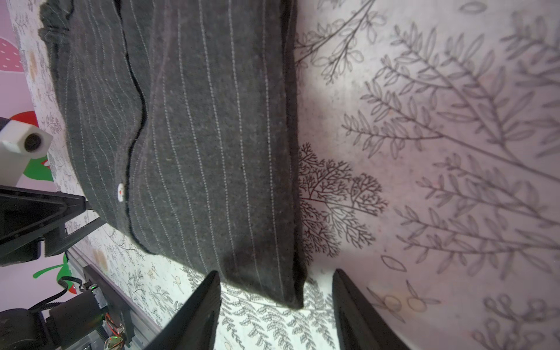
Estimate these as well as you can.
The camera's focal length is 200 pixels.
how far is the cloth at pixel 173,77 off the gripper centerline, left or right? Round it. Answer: left 0.04 metres
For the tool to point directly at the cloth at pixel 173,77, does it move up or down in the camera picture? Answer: up
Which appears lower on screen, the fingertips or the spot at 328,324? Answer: the spot at 328,324
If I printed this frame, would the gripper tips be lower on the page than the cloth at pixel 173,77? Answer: yes
